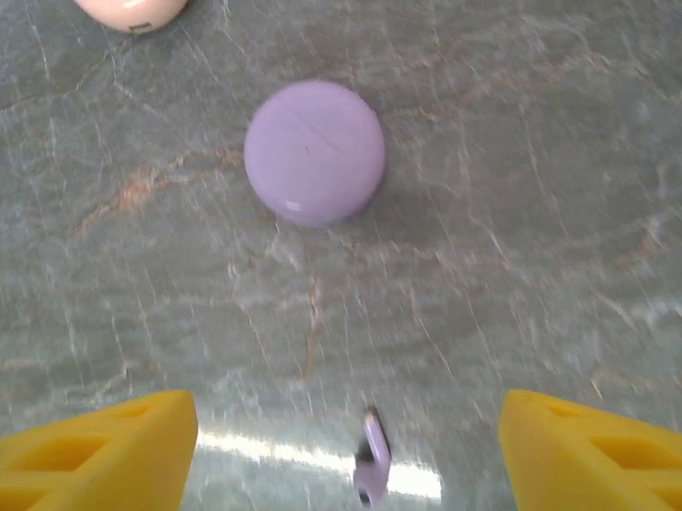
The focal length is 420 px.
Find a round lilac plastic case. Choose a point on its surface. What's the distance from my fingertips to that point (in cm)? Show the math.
Where the fingertips would meet: pixel (346, 408), depth ≈ 9.3 cm
Round lilac plastic case: pixel (313, 152), depth ≈ 13.9 cm
Ahead = object depth − fingertip depth = 13.9 − 9.3 = 4.6 cm
Right of the fingertips ≈ -1.1 cm
Down from the fingertips ≈ -6.8 cm
Distance = √(ahead² + right² + down²) = √(4.6² + (-1.1)² + (-6.8)²) = 8.3 cm
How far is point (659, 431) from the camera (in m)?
0.069
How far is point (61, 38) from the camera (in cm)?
16.8
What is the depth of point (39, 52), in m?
0.170
